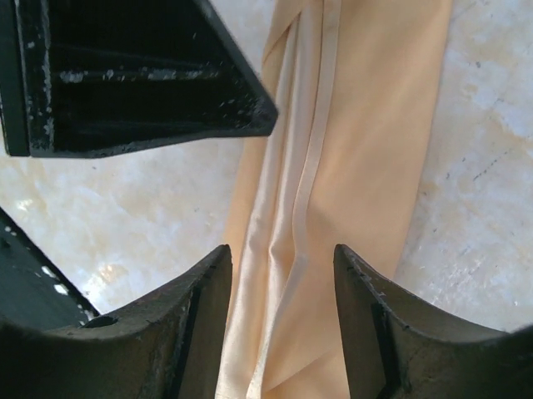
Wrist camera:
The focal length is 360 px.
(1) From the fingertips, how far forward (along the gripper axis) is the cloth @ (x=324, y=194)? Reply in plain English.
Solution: 0.054 metres more.
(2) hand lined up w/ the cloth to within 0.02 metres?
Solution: nope
